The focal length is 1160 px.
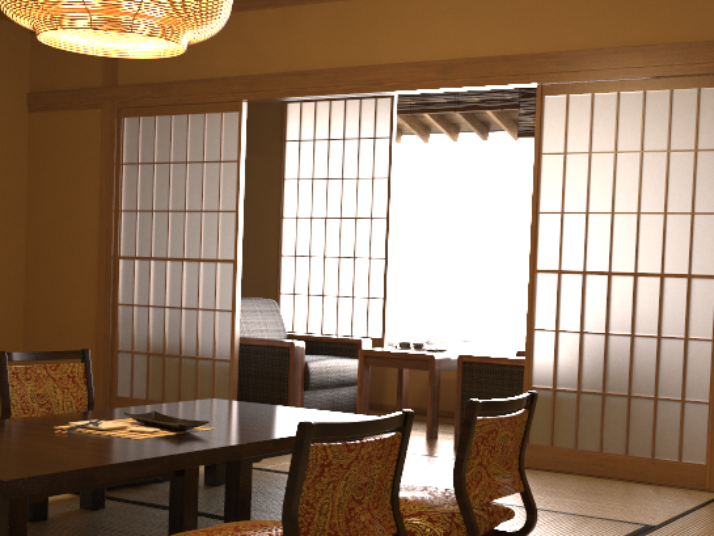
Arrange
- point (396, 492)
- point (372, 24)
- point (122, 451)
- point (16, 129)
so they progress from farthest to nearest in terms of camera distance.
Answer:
point (16, 129) → point (372, 24) → point (122, 451) → point (396, 492)

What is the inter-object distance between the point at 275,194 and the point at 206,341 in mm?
1731

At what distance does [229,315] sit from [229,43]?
11.0 ft

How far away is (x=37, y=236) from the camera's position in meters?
7.84

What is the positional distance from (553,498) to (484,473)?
4.07 feet

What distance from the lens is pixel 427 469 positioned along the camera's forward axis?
5.65 metres

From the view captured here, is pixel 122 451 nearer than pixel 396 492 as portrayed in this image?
No

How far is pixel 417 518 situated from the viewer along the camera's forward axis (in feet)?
12.6

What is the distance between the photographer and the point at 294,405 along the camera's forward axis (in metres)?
7.10

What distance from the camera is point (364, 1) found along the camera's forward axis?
6448mm

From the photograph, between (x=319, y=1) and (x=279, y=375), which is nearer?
(x=319, y=1)

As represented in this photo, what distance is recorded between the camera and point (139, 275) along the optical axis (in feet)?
36.6

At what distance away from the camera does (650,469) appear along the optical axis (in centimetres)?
547

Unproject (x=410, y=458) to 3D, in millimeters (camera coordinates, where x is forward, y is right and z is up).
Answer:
(6014, 280, -992)

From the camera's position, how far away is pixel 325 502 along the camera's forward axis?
3111mm

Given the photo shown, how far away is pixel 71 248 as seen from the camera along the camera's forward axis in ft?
25.1

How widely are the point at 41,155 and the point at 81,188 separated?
0.44 meters

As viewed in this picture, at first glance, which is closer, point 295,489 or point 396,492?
point 295,489

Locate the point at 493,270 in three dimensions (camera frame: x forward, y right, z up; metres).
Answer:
(14.63, 1.72, -0.04)

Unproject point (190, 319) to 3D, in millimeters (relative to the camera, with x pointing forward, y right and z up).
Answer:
(10123, -1433, -447)

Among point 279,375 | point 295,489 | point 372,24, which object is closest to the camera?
point 295,489

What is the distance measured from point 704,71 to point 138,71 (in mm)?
3587

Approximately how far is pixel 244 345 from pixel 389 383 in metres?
1.38
